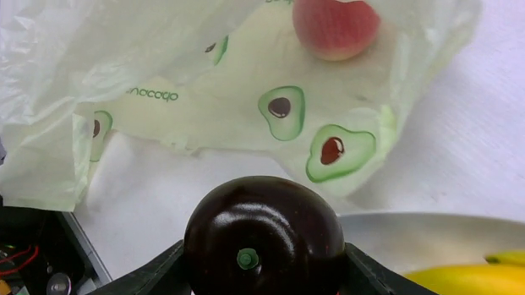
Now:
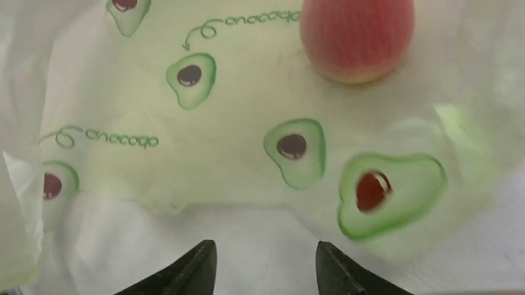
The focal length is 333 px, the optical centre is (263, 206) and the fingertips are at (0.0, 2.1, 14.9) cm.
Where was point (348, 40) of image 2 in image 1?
[323, 27]
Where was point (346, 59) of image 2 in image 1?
[322, 42]
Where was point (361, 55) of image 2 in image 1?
[333, 39]
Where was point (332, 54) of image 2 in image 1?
[313, 37]
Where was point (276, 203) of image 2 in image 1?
[264, 150]
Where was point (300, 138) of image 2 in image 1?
[286, 101]
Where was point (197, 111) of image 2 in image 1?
[209, 73]
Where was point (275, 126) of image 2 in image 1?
[268, 90]
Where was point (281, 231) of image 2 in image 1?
[266, 171]
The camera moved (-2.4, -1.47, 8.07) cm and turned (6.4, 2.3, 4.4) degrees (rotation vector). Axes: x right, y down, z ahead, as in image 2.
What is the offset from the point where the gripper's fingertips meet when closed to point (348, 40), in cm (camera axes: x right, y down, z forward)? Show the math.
Match in image 1: (323, 27)
Lens distortion: small
With the camera's turn undone = (323, 27) rotated by (-6.4, -2.3, -4.4) degrees = (295, 70)
Shift in x = 295 - 348 = -53 px
Pixels from centre = 295 - 263 = 32 px
Depth = (focal length * move right - pixels from centre * move ahead) / shift = (333 * (-2.4) - 32 * 8.07) / (-53) = (-799.2 - 258.24) / (-53) = -1057.44 / (-53) = 20.0 cm
Right of the camera ~ 5.2 cm
Down from the camera ~ -10.2 cm
Offset = (right, down, depth) - fingertips = (5.2, -10.2, 20.0) - (0.0, 2.1, 14.9) = (5.2, -12.3, 5.1) cm
Between the fingers? no
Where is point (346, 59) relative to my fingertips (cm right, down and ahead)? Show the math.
Match in image 1: (322, 42)
Lens distortion: small
With the camera's turn undone = (322, 42) rotated by (-6.4, -2.3, -4.4) degrees = (295, 83)
Shift in x = 295 - 346 = -51 px
Pixels from centre = 295 - 263 = 32 px
Depth = (focal length * move right - pixels from centre * move ahead) / shift = (333 * (-2.4) - 32 * 8.07) / (-51) = (-799.2 - 258.24) / (-51) = -1057.44 / (-51) = 20.7 cm
Right of the camera = (x - centre x) * depth / focal length = (346 - 263) * 20.7 / 333 = 5.2 cm
Down from the camera = (y - centre y) * depth / focal length = (59 - 206) * 20.7 / 333 = -9.1 cm
Offset = (right, down, depth) - fingertips = (5.2, -9.1, 20.7) - (0.0, 2.1, 14.9) = (5.2, -11.2, 5.8) cm
Between the fingers? no
